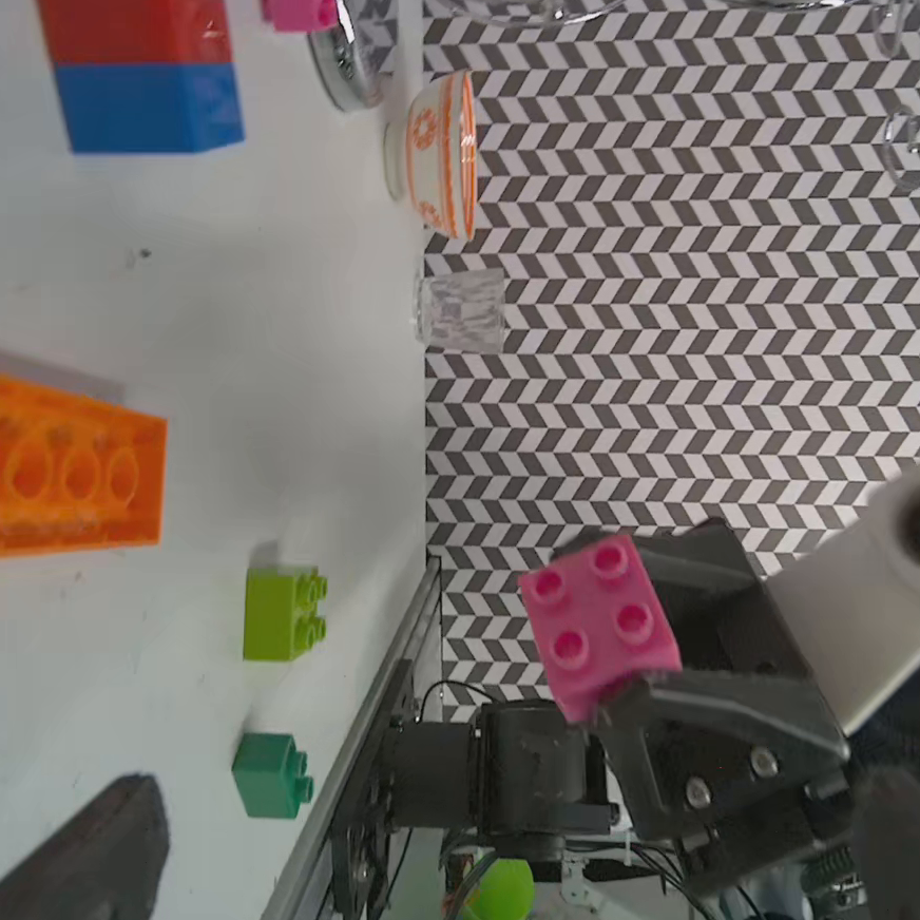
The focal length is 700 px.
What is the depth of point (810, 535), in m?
0.749
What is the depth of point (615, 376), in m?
0.756
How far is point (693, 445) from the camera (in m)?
0.753
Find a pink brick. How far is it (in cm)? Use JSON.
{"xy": [592, 601], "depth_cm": 17.2}
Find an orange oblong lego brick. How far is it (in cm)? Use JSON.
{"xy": [43, 465], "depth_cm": 15.0}
